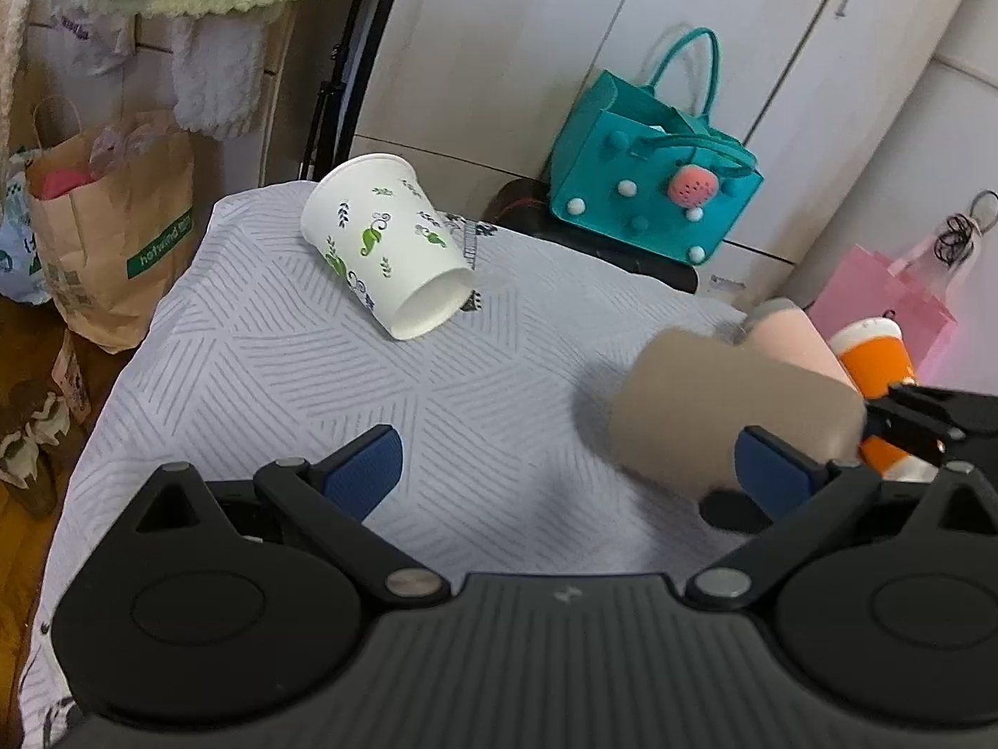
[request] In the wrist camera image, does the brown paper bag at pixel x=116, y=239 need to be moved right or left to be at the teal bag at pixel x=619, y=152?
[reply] right
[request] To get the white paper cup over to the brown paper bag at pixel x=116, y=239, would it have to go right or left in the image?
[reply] left
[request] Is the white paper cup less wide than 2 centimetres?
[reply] nope
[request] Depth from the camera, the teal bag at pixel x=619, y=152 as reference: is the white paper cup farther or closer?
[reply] closer
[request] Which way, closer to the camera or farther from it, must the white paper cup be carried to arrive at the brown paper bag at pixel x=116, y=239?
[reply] farther
